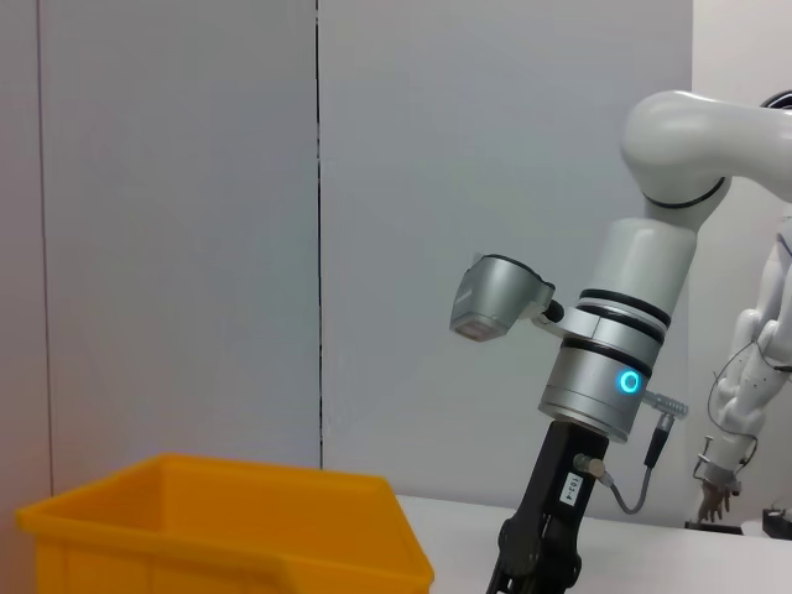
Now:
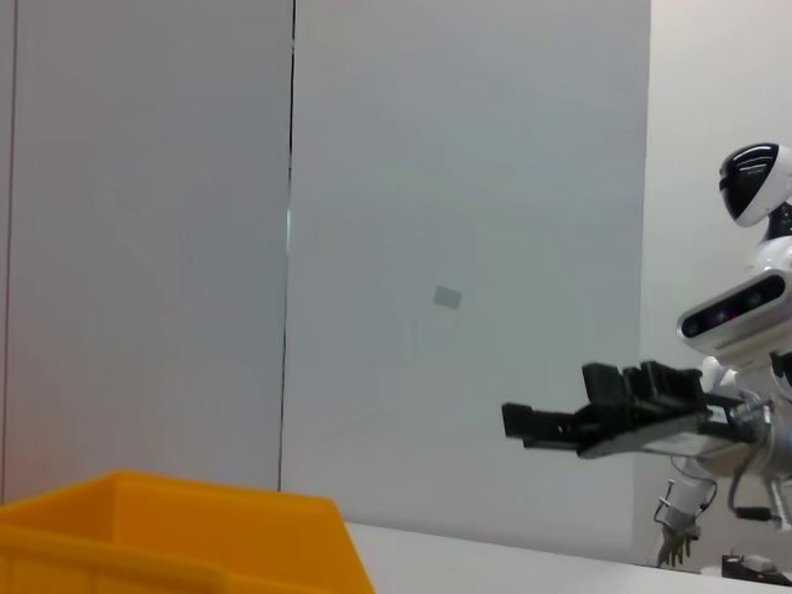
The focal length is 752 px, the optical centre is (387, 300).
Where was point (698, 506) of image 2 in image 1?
[738, 462]
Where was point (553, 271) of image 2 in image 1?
[595, 232]
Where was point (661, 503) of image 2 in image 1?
[700, 459]
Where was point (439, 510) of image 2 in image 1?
[485, 479]
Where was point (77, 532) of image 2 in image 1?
[128, 519]
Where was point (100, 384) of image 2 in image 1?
[142, 368]
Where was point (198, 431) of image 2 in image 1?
[240, 410]
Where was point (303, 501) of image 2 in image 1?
[355, 480]
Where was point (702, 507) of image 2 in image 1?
[742, 463]
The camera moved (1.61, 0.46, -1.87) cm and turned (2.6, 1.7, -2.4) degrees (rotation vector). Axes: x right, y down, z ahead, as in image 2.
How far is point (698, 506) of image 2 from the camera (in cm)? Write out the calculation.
In image 1: (738, 462)
Lens distortion: small
With the camera's turn undone = (738, 462) rotated by (-2.6, -1.7, 2.4) degrees = (707, 510)
Shift in x = 707 - 698 = 9 px, too small to triangulate
Depth by eye ≈ 187.8 cm
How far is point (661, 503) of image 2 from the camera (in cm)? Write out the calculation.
In image 1: (700, 459)
Lens distortion: small
With the camera's turn undone = (700, 459) rotated by (-2.6, -1.7, 2.4) degrees = (670, 505)
Shift in x = 670 - 661 = 9 px, too small to triangulate
Depth by eye ≈ 199.1 cm
